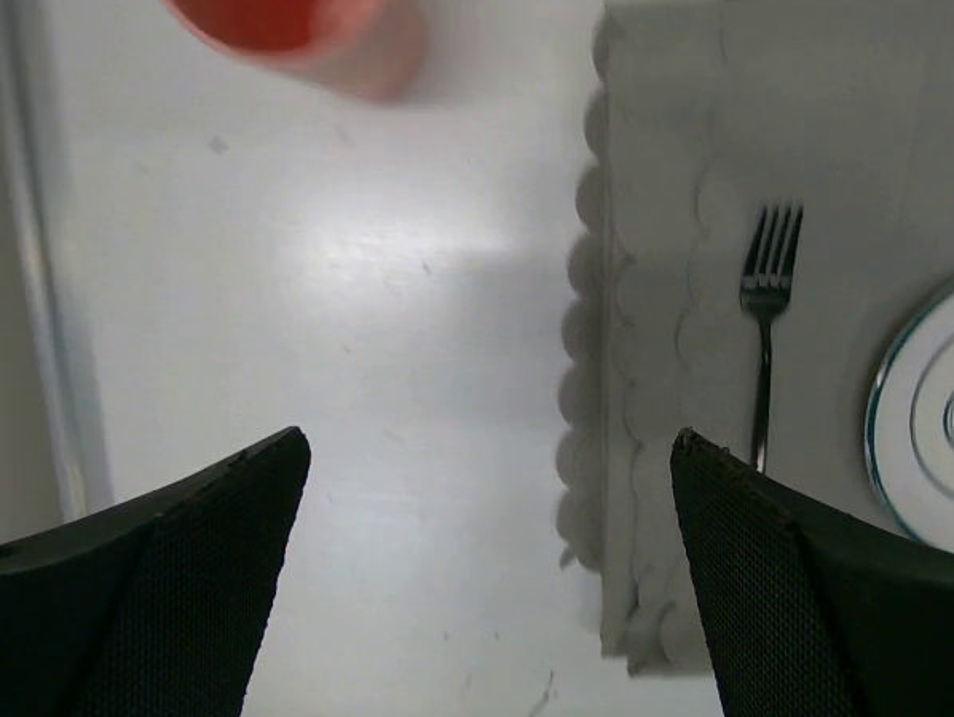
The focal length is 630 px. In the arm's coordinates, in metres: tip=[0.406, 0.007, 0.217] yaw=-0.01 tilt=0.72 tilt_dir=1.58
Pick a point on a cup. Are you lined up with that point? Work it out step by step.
Cup: pixel (353, 35)
Where the gripper would land, going straight down: (509, 338)
Gap right in the picture ≈ -0.050 m
Gap up in the picture ≈ 0.117 m
Picture right, in the arm's axes = (cos(yaw), sin(yaw)) = (cos(-0.01), sin(-0.01)) = (1.000, -0.010)
Picture up, in the arm's axes = (-sin(yaw), cos(yaw)) = (0.010, 1.000)
Move = gap right × picture right + gap up × picture up = -0.050 × (1.000, -0.010) + 0.117 × (0.010, 1.000) = (-0.049, 0.118) m
New position = tip + move = (0.406, 0.007) + (-0.049, 0.118) = (0.357, 0.125) m
Distance to move = √((-0.049)² + 0.118²) = 0.128 m
Lined up (within 0.02 m)? 0.128 ≥ 0.02, so no
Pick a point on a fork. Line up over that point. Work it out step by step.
Fork: pixel (768, 278)
Where the gripper would land, going straight down: (509, 338)
Gap right in the picture ≈ 0.138 m
Gap up in the picture ≈ 0.034 m
Picture right, in the arm's axes = (cos(yaw), sin(yaw)) = (cos(-0.01), sin(-0.01)) = (1.000, -0.010)
Picture up, in the arm's axes = (-sin(yaw), cos(yaw)) = (0.010, 1.000)
Move = gap right × picture right + gap up × picture up = 0.138 × (1.000, -0.010) + 0.034 × (0.010, 1.000) = (0.138, 0.033) m
New position = tip + move = (0.406, 0.007) + (0.138, 0.033) = (0.544, 0.040) m
Distance to move = √(0.138² + 0.033²) = 0.142 m
Lined up before the move (within 0.02 m)? 0.142 ≥ 0.02, so no
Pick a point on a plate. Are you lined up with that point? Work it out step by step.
Plate: pixel (945, 401)
Where the gripper would land, going straight down: (509, 338)
Gap right in the picture ≈ 0.240 m
Gap up in the picture ≈ -0.032 m
Picture right, in the arm's axes = (cos(yaw), sin(yaw)) = (cos(-0.01), sin(-0.01)) = (1.000, -0.010)
Picture up, in the arm's axes = (-sin(yaw), cos(yaw)) = (0.010, 1.000)
Move = gap right × picture right + gap up × picture up = 0.240 × (1.000, -0.010) + (-0.032) × (0.010, 1.000) = (0.240, -0.034) m
New position = tip + move = (0.406, 0.007) + (0.240, -0.034) = (0.646, -0.027) m
Distance to move = √(0.240² + (-0.034)²) = 0.242 m
Lined up (within 0.02 m)? 0.242 ≥ 0.02, so no
